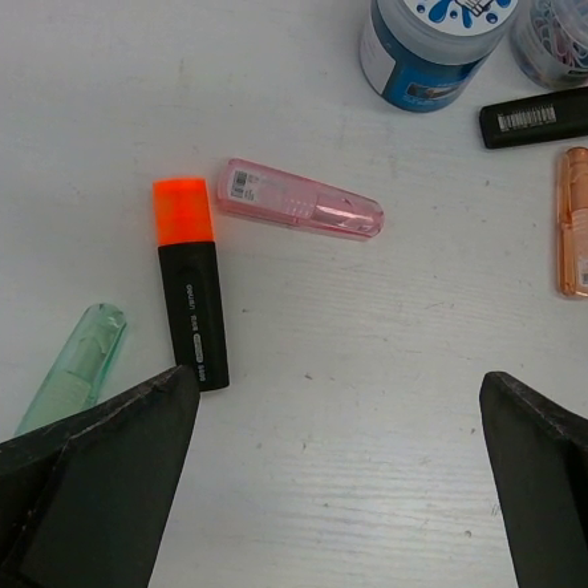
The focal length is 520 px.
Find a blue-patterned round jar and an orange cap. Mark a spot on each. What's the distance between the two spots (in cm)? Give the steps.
Blue-patterned round jar: at (425, 47), depth ~ 22.7 cm
Orange cap: at (183, 215), depth ~ 25.1 cm
Gap across the image ~ 13.3 cm
Depth gap = 25.1 - 22.7 = 2.4 cm
Distance = sqrt(gap across the image**2 + depth gap**2) = sqrt(13.3**2 + 2.4**2) = 13.5 cm
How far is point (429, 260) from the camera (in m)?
0.285
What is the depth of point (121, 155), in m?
0.264
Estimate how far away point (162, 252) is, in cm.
25.1
